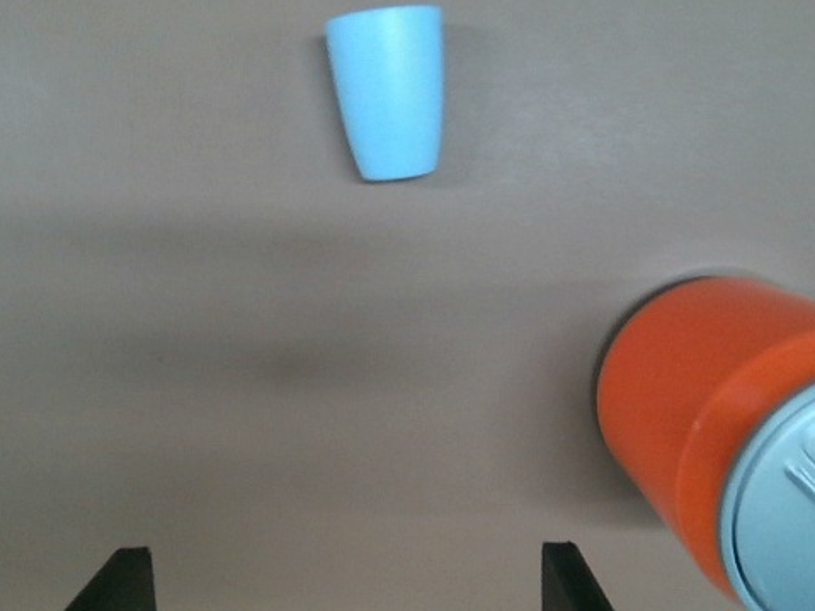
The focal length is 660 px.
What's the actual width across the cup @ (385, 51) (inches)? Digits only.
2.8

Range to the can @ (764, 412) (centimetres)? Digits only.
32.7

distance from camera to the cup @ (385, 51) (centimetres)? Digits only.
41.7

